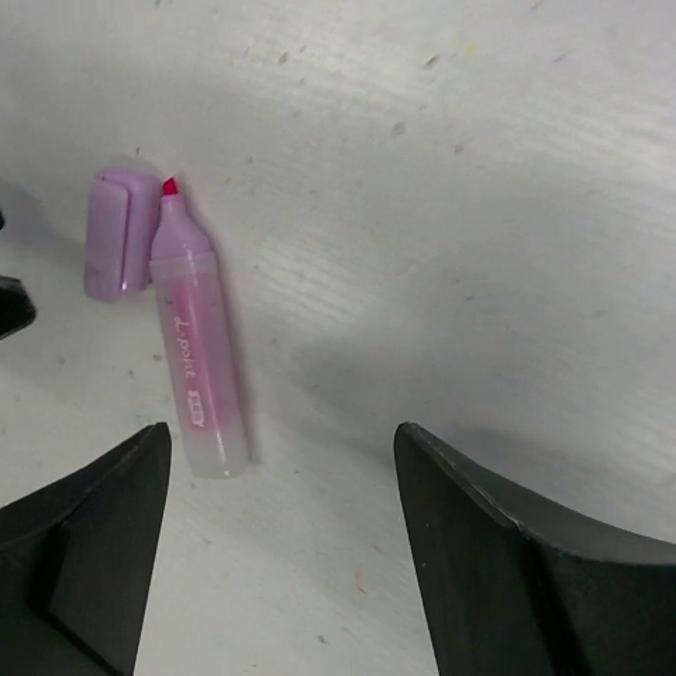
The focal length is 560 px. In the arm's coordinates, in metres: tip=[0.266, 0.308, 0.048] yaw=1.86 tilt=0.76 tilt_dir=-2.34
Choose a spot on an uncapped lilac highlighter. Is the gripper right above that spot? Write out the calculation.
Uncapped lilac highlighter: at (196, 344)
Spot straight below the gripper: (328, 380)
Offset right in the picture: about -0.042 m
Offset up in the picture: about 0.010 m
Picture right, in the arm's axes = (cos(yaw), sin(yaw)) = (cos(1.86), sin(1.86)) = (-0.285, 0.958)
Picture up, in the arm's axes = (-sin(yaw), cos(yaw)) = (-0.958, -0.285)
Move = offset right * picture right + offset up * picture up = -0.042 * (-0.285, 0.958) + 0.010 * (-0.958, -0.285) = (0.002, -0.043) m
Target = tip + move = (0.266, 0.308) + (0.002, -0.043) = (0.268, 0.265) m
Distance to move = sqrt(0.002^2 + (-0.043)^2) = 0.043 m
Lined up (within 0.02 m)? 0.043 >= 0.02, so no
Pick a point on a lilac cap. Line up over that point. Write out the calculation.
Lilac cap: at (119, 235)
Spot straight below the gripper: (328, 380)
Offset right in the picture: about -0.068 m
Offset up in the picture: about 0.045 m
Picture right, in the arm's axes = (cos(yaw), sin(yaw)) = (cos(1.86), sin(1.86)) = (-0.285, 0.958)
Picture up, in the arm's axes = (-sin(yaw), cos(yaw)) = (-0.958, -0.285)
Move = offset right * picture right + offset up * picture up = -0.068 * (-0.285, 0.958) + 0.045 * (-0.958, -0.285) = (-0.024, -0.078) m
Target = tip + move = (0.266, 0.308) + (-0.024, -0.078) = (0.242, 0.230) m
Distance to move = sqrt((-0.024)^2 + (-0.078)^2) = 0.082 m
Lined up to begin with (within 0.02 m)? 0.082 >= 0.02, so no
